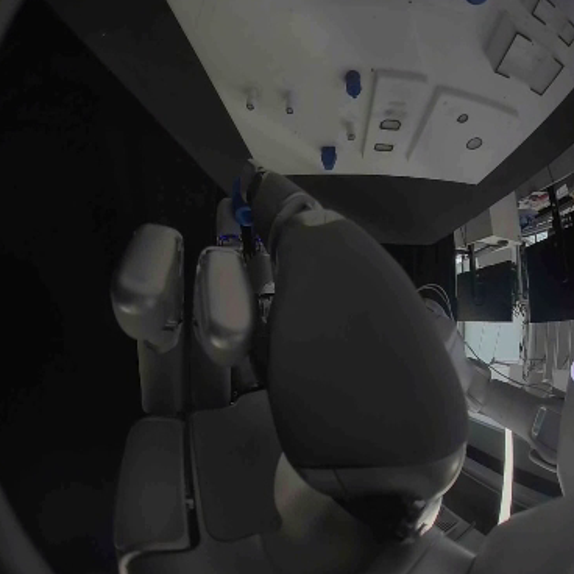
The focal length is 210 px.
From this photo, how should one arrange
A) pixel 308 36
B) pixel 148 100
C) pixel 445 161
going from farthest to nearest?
pixel 445 161, pixel 148 100, pixel 308 36

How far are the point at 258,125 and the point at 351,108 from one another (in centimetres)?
11.2

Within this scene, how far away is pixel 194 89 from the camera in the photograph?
6.68 inches

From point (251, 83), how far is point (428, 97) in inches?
7.07

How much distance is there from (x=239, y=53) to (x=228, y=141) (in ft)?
0.415

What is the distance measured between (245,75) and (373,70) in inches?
4.74

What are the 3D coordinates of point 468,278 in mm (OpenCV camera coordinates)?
(1410, -22, 1256)

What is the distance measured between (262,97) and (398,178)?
0.244 meters

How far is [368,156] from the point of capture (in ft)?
0.805

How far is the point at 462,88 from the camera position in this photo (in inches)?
4.70

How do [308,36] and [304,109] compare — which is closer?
[308,36]

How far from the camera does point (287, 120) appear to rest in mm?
212

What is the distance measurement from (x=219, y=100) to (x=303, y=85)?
0.095 m

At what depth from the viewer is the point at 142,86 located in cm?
15.4

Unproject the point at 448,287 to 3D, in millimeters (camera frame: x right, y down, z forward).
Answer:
(1180, 28, 1260)

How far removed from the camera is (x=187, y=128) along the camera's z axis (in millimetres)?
226

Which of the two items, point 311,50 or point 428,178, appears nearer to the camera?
point 311,50

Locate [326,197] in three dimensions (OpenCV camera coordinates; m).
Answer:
(0.079, -0.142, 0.393)

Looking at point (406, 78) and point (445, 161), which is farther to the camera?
point (445, 161)

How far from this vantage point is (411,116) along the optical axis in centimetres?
17.0

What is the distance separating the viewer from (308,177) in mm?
328

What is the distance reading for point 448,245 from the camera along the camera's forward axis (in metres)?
1.286

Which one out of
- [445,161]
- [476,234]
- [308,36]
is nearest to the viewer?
[308,36]
